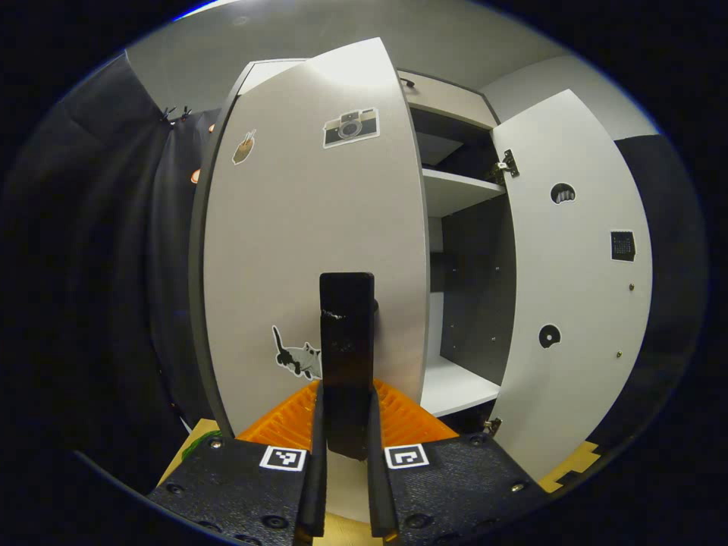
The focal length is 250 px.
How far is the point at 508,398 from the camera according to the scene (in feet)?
1.14

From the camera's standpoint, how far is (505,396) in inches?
14.04

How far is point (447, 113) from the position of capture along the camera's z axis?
33.9 cm

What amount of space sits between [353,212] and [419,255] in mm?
57

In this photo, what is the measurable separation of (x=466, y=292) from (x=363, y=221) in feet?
1.51

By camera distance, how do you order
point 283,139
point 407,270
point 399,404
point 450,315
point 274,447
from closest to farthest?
point 274,447
point 399,404
point 407,270
point 283,139
point 450,315

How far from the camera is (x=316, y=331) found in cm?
17.3

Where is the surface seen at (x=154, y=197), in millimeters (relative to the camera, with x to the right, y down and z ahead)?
(-702, -301, 553)

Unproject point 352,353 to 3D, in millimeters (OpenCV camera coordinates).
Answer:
(-5, 46, 116)

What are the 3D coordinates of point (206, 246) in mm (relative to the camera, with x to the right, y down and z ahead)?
(-176, -35, 231)

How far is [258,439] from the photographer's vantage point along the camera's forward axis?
0.232ft

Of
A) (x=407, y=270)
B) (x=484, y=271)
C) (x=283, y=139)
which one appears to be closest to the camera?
(x=407, y=270)

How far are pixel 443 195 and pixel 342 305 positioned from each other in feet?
1.36

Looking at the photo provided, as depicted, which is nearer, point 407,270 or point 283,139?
point 407,270

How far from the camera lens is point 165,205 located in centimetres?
57.2

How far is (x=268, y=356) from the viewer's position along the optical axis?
0.19 metres

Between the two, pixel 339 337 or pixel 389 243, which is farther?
pixel 389 243

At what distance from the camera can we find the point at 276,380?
192 mm

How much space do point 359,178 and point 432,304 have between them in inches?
21.47

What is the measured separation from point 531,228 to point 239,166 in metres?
0.43

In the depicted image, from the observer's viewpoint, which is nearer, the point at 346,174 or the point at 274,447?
the point at 274,447

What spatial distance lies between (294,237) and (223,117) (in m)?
0.27

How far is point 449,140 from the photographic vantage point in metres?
0.45
